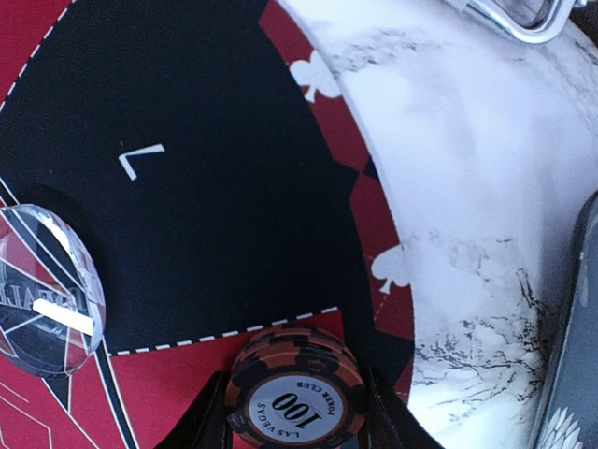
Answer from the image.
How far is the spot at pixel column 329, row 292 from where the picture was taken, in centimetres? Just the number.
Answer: 9.2
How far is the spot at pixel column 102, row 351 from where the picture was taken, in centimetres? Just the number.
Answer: 9.0
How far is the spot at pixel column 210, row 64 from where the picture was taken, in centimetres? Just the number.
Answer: 8.1
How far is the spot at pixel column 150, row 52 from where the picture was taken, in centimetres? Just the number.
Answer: 7.8
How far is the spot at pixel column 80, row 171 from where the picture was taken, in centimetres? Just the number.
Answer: 8.2
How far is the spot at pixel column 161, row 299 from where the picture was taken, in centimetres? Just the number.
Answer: 8.9
